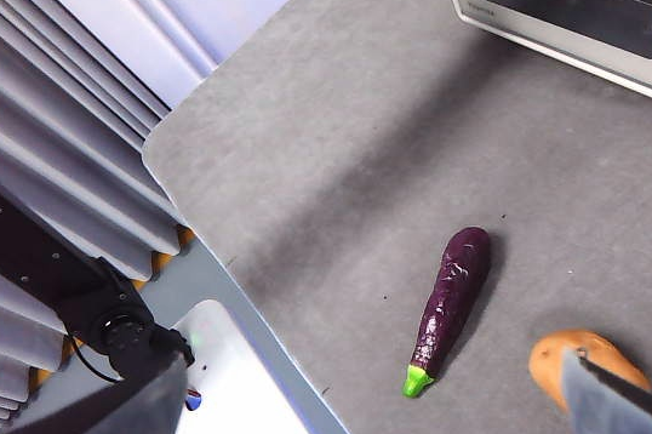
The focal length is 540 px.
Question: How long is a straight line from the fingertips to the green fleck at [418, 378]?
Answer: 35.9 cm

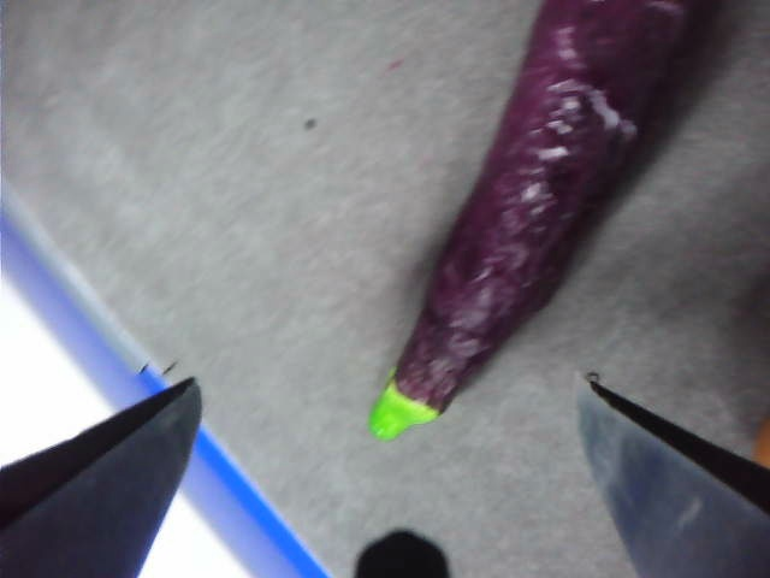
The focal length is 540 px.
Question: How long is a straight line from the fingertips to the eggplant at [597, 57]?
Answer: 9.2 cm

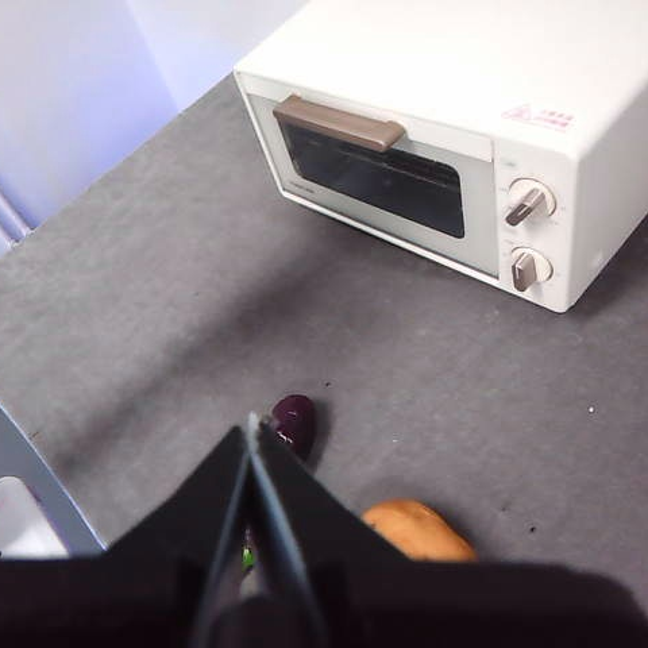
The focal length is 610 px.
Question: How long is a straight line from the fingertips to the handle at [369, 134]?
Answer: 42.2 cm

